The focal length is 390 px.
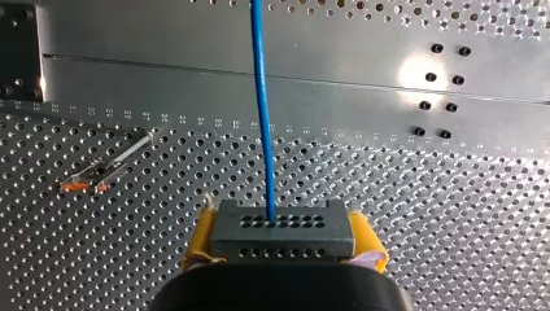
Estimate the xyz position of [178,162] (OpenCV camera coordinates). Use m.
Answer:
(-0.114, -0.005, 0.452)

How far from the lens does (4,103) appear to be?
428 mm

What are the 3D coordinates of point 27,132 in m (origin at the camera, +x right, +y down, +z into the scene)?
(-0.279, -0.038, 0.439)

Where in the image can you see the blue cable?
[261, 117]

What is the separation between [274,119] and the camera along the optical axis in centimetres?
43.8

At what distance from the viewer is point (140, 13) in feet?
1.324

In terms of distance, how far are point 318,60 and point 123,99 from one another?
0.709 feet

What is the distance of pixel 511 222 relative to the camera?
1.573ft

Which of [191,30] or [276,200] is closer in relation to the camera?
[191,30]

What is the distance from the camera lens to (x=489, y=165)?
18.00 inches

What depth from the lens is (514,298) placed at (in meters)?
0.513

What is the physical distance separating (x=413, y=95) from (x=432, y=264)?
21.9 centimetres

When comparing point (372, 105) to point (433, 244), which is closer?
point (372, 105)

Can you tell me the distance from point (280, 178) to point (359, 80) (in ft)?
0.463

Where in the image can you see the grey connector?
(283, 224)

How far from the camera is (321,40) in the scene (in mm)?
413

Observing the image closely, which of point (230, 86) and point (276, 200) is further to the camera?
point (276, 200)

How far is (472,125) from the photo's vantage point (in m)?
0.442

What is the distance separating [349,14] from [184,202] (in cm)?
28.0
